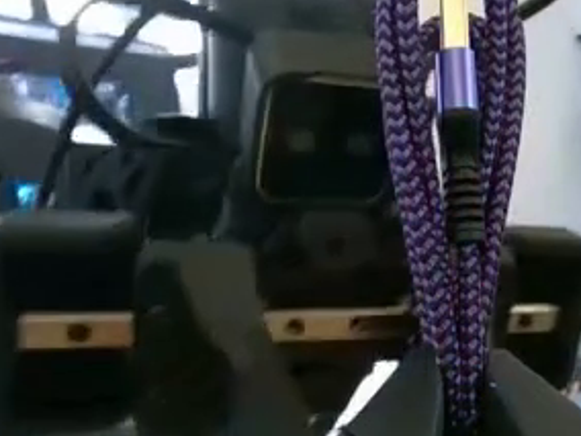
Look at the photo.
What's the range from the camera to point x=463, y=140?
Around 0.099 m.
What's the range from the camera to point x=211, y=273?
Around 0.187 m.
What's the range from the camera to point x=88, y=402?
Around 0.199 m.
